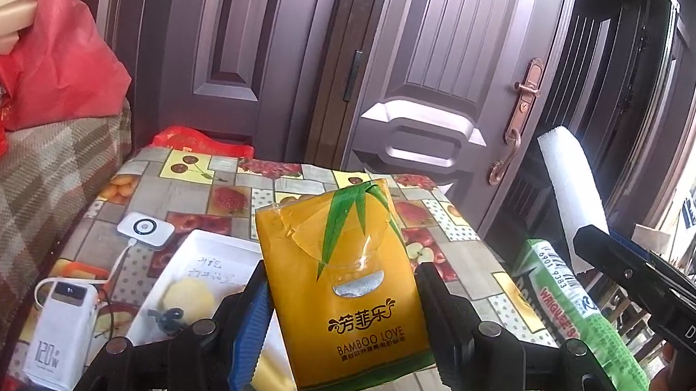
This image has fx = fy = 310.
Query: Would a person carrying the yellow sponge over to the yellow tissue pack have to move it toward the right or the left side of the photo? Format: JSON
Result: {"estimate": "right"}
Query: in this photo, which way does the yellow tissue pack have to slide to end up at the wireless charger: right or left? Format: JSON
Result: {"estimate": "left"}
Query: left or right: which way should the fruit-patterned cloth at pixel column 197, row 213 move to be centred horizontally in the shot? Format: JSON
Result: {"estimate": "right"}
Query: Does the yellow tissue pack have a width larger than 10 cm? Format: JSON
Result: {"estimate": false}
Query: In the image, to move the yellow sponge to the fruit-patterned cloth at pixel column 197, row 213, is the direction down or up? Format: JSON
Result: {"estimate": "up"}
Query: Picture-wise, does getting the yellow sponge to the wireless charger require moving it down or up? Format: JSON
Result: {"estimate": "up"}
Query: compared to the yellow tissue pack, is the yellow sponge closer to or farther from the camera? Format: JSON
Result: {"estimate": "farther"}
